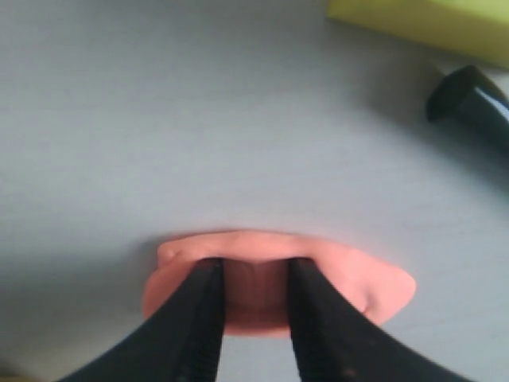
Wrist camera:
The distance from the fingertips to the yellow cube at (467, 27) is 3 inches.
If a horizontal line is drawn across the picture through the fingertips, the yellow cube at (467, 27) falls above it.
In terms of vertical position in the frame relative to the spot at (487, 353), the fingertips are further up.
